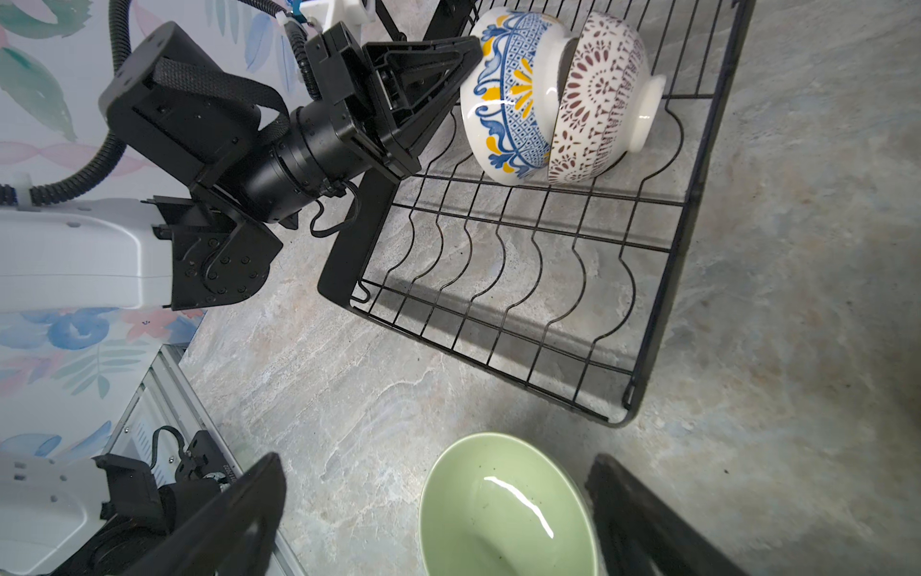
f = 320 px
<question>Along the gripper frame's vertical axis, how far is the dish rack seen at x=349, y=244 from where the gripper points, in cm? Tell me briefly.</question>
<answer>It's 3.5 centimetres down in the gripper's frame.</answer>
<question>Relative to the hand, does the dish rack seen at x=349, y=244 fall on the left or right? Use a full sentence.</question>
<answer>With respect to the fingers, the dish rack seen at x=349, y=244 is located on the left.</answer>
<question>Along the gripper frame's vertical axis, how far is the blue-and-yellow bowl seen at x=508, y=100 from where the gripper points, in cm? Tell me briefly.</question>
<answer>Move 9.6 centimetres up.</answer>
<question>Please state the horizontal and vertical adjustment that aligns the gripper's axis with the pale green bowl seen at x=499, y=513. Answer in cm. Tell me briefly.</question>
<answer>The gripper should go 4.7 centimetres right and 18.5 centimetres down.</answer>
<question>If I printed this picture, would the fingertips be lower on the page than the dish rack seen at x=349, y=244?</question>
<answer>Yes.</answer>
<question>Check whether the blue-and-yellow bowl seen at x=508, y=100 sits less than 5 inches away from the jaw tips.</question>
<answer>No</answer>
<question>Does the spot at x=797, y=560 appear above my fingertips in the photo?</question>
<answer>No.</answer>
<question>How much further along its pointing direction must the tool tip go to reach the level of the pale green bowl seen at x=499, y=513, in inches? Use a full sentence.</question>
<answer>Measured along the approach axis, the fingertips are short of the pale green bowl seen at x=499, y=513 by 3.8 inches.</answer>
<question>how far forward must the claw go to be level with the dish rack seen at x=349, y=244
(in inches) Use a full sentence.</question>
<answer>Along the gripper's pointing direction, the dish rack seen at x=349, y=244 lies ahead of the fingertips by 11.2 inches.</answer>
